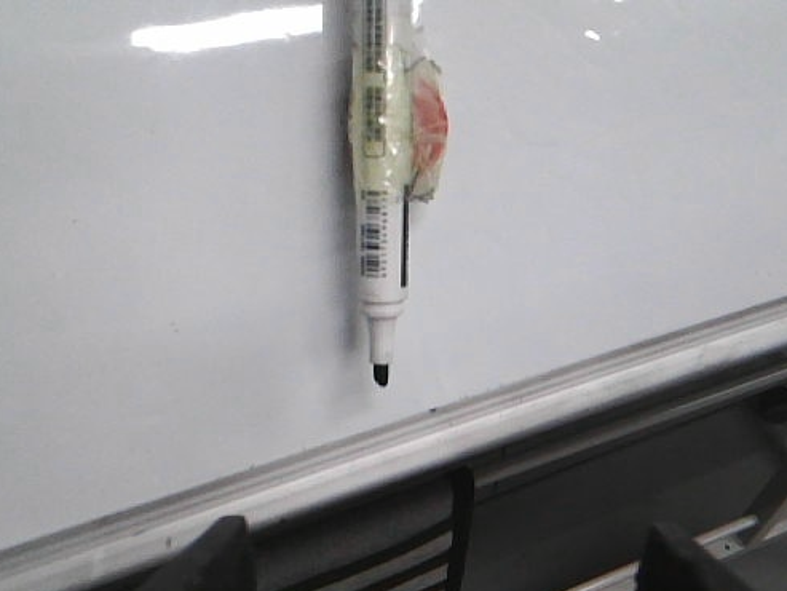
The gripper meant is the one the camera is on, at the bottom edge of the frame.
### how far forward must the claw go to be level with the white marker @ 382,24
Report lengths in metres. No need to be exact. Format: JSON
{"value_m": 0.12}

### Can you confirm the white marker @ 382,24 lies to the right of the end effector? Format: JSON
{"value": false}

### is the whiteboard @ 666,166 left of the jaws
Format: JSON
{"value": false}

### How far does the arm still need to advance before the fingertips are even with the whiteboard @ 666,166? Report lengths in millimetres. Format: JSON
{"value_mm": 175}

